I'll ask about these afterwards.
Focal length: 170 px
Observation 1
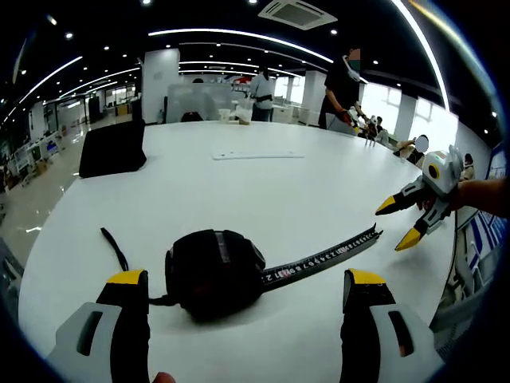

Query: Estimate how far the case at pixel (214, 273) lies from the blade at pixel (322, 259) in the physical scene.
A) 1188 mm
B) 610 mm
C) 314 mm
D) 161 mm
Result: D) 161 mm
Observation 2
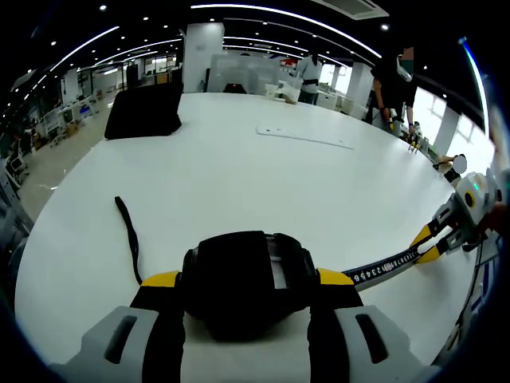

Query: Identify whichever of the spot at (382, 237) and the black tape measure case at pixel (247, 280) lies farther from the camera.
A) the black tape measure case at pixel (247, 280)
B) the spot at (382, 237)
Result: B) the spot at (382, 237)
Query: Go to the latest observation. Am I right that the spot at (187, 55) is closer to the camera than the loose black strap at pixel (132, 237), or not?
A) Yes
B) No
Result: B) No
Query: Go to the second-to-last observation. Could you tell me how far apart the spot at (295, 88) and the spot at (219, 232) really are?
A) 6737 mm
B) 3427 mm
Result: A) 6737 mm
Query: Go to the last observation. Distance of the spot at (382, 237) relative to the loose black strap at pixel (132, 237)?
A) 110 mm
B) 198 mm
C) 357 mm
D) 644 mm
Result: C) 357 mm
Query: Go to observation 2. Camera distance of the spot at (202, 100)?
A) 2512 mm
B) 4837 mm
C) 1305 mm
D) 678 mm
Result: D) 678 mm
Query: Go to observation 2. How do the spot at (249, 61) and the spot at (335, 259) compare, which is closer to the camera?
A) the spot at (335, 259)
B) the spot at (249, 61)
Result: A) the spot at (335, 259)
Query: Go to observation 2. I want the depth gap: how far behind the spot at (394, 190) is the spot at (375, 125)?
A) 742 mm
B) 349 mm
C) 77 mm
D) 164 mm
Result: A) 742 mm
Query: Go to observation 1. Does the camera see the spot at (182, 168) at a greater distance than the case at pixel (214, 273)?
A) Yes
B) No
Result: A) Yes
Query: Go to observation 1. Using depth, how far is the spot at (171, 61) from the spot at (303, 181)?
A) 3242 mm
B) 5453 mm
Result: B) 5453 mm
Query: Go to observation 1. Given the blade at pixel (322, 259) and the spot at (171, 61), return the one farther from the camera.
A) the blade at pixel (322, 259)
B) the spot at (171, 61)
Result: B) the spot at (171, 61)
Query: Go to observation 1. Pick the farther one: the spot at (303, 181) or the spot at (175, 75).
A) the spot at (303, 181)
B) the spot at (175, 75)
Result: B) the spot at (175, 75)
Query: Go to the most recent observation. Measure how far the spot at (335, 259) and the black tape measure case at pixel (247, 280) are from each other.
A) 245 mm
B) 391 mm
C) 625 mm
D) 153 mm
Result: D) 153 mm
